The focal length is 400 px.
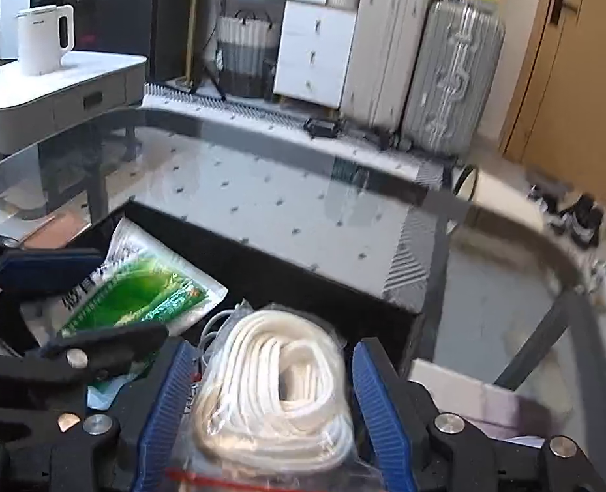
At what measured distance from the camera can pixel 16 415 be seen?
0.08 meters

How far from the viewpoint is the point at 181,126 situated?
0.56 m

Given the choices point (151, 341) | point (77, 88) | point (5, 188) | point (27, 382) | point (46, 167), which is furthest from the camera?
point (77, 88)

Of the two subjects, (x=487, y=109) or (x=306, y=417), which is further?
(x=487, y=109)

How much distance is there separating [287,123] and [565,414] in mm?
1772

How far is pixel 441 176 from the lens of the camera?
166.9 cm

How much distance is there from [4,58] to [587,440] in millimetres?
3772

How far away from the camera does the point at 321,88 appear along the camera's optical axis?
1845mm

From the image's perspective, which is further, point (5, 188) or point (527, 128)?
point (527, 128)

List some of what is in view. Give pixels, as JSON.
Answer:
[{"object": "clear zip bag", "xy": [280, 451]}]

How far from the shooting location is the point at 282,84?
1.90 m

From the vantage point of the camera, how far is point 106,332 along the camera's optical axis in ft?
0.42

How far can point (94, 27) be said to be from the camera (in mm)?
1979

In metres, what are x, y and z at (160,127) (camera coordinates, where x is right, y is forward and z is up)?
(-0.212, 0.558, 0.180)

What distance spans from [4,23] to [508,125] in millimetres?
3680

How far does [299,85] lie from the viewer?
6.119 ft

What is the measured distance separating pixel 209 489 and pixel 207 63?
2430 mm

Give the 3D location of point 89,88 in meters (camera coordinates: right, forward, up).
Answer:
(-0.617, 0.989, 0.469)
